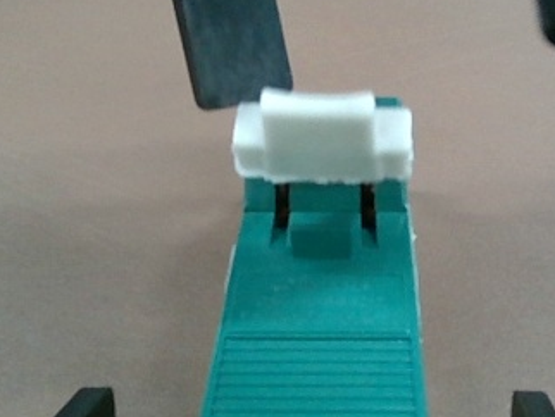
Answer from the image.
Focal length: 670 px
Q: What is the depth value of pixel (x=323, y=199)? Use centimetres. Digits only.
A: 17.0
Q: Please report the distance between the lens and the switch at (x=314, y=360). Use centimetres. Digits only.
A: 13.6
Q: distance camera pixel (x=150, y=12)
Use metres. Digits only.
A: 0.379
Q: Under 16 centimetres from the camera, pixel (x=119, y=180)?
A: No
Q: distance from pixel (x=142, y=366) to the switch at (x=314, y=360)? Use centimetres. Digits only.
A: 6.0
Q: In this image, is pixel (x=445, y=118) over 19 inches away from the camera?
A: No
